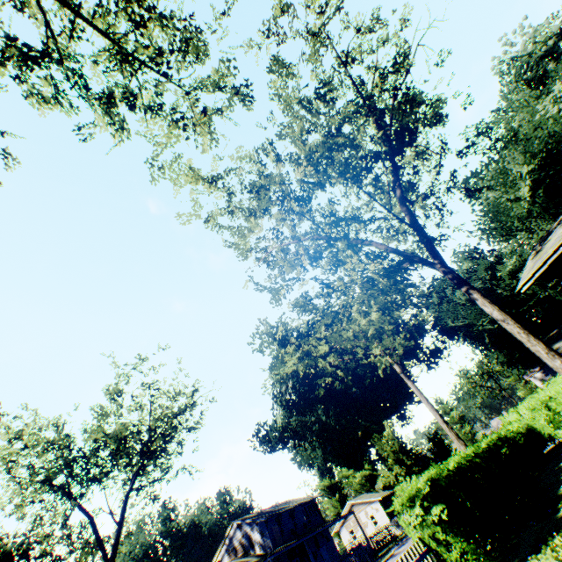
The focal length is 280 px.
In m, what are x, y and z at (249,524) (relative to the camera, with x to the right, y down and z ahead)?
(-3.89, 30.41, 35.06)

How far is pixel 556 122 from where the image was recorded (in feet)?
78.3

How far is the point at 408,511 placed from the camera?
24.1 feet

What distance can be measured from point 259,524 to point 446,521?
36393mm

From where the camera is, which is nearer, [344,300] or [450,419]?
[344,300]

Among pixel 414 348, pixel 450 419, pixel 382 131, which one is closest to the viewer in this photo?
pixel 382 131

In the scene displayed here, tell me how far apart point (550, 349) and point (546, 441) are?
48.8 ft

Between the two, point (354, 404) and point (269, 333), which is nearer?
point (354, 404)

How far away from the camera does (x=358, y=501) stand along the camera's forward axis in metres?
48.7

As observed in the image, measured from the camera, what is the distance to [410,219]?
16109 mm

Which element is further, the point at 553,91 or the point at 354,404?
the point at 354,404

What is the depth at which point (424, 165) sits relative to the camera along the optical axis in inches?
777

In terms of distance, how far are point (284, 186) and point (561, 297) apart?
1938 inches

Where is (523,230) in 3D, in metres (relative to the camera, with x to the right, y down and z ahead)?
(23.51, -4.89, 27.20)

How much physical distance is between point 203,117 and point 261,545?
4371 centimetres

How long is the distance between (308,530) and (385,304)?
36451 mm

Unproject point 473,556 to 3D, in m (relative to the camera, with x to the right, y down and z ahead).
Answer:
(4.33, 6.18, 6.31)

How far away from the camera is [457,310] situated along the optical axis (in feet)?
162

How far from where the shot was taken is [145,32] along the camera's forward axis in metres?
11.1

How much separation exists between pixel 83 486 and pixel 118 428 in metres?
12.5

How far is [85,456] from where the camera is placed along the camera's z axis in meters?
29.7

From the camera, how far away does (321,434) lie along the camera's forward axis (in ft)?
116

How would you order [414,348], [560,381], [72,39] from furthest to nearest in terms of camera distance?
[414,348], [560,381], [72,39]
